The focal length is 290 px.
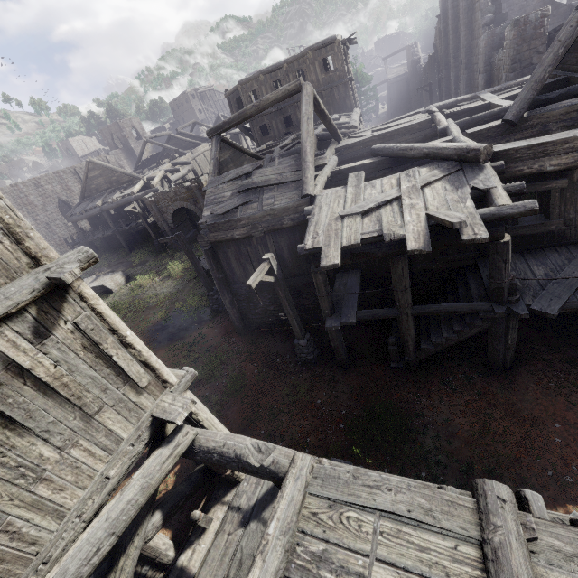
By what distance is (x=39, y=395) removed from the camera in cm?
372

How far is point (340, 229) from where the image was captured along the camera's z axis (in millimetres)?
7684

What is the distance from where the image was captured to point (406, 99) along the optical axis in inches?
1736

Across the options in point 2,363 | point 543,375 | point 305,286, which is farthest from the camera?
point 305,286

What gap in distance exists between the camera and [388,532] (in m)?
3.17

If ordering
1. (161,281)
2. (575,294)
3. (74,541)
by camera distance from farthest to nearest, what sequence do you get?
(161,281) > (575,294) > (74,541)

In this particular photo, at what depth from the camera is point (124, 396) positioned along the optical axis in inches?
184

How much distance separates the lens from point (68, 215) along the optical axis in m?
28.9

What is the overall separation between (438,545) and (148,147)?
250 ft

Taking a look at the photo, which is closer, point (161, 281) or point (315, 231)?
point (315, 231)

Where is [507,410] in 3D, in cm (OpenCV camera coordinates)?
(585, 326, 775)

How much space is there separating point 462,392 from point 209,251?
1006 centimetres

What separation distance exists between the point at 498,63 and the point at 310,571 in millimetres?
23835

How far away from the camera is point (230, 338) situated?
1427 centimetres

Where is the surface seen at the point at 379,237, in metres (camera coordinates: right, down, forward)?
(2.23, -1.25, 7.10)

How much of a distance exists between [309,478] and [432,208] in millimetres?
6250

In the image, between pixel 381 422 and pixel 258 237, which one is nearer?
pixel 381 422

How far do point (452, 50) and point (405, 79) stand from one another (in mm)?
21787

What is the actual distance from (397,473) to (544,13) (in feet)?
64.4

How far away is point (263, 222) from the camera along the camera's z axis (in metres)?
10.5

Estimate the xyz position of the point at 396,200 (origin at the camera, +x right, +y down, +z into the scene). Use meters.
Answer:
(2.85, -2.35, 7.63)

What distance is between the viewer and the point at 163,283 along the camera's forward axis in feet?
71.0

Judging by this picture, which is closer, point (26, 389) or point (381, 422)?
point (26, 389)
